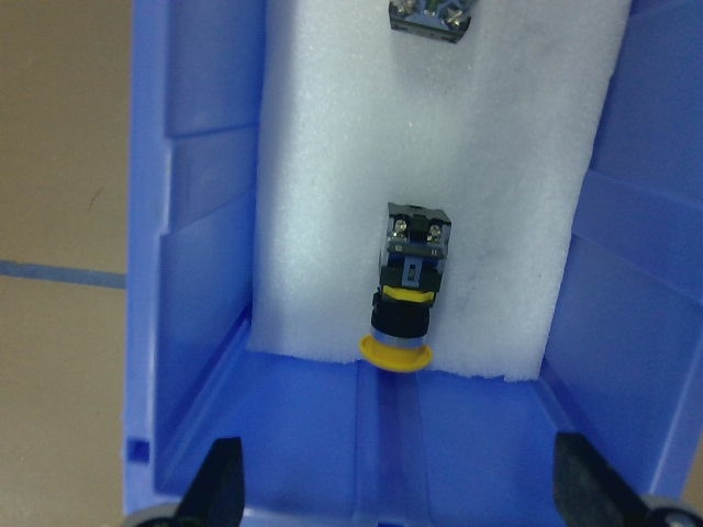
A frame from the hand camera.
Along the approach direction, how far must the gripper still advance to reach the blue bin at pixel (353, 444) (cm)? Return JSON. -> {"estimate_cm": 6.4}
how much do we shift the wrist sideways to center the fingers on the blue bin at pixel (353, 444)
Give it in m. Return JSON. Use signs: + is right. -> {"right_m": -0.014}
